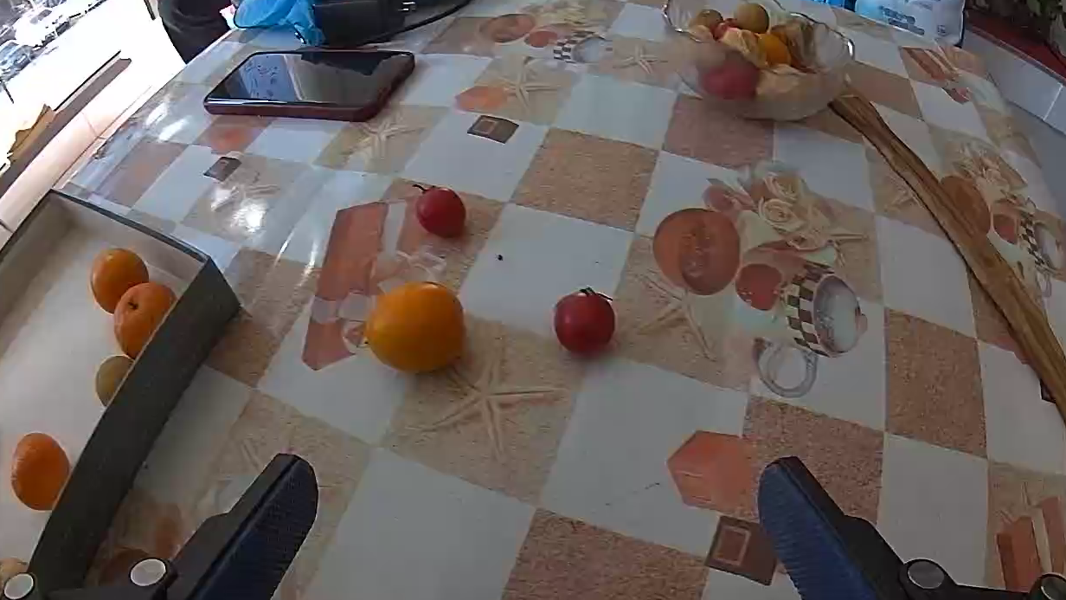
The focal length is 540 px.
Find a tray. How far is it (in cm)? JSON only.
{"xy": [166, 372], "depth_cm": 18.8}
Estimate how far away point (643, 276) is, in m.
0.226
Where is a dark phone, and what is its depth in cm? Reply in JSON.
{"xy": [309, 84], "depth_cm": 32.3}
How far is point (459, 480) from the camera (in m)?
0.179
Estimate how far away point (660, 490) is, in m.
0.174
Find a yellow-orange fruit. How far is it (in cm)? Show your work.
Position in the image: (414, 325)
Edges: (414, 281), (414, 373)
Size in the image = 373 - 281 = 92 px
Real size ≈ 3.3 cm
Distance = focal length * real size / size in the image = 540 * 3.3 / 92 = 19.4 cm
